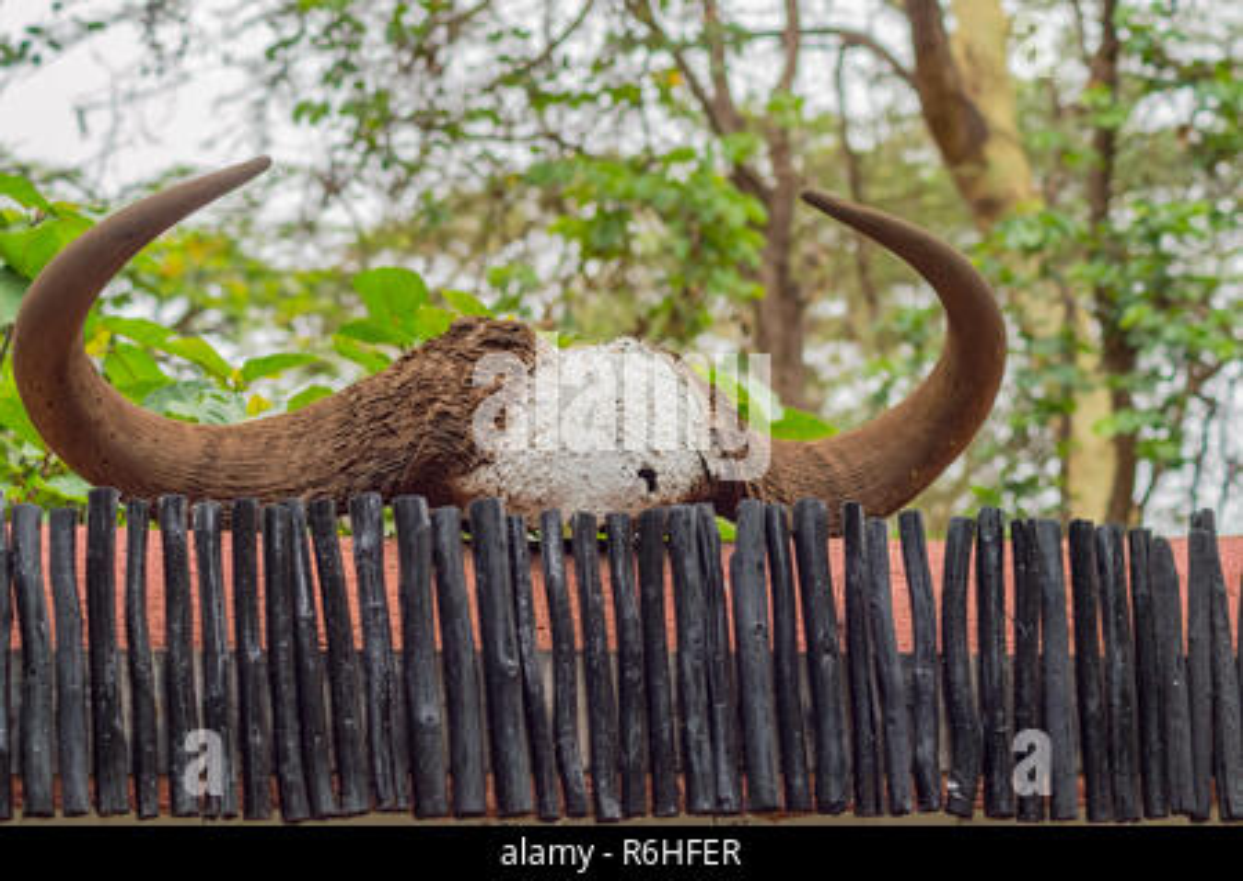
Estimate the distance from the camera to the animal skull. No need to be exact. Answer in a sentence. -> The z-distance from the camera to the animal skull is 2.0 metres.
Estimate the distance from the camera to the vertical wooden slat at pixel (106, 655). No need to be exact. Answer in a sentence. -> The z-distance from the camera to the vertical wooden slat at pixel (106, 655) is 1.8 metres.
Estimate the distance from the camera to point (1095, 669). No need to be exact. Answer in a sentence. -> The z-distance from the camera to point (1095, 669) is 1.9 metres.
